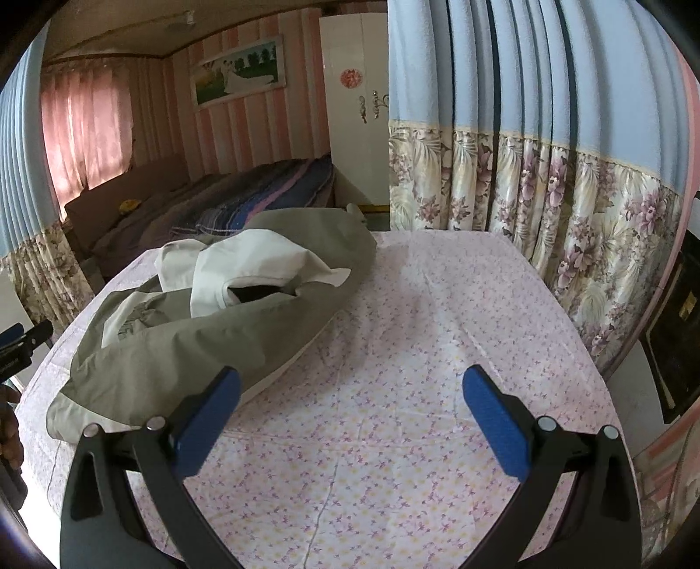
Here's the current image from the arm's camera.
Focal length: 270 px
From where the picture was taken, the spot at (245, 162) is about 3045 mm away.
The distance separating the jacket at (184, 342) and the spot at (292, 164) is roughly 2863 mm.
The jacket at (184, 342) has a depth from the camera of 206 mm.
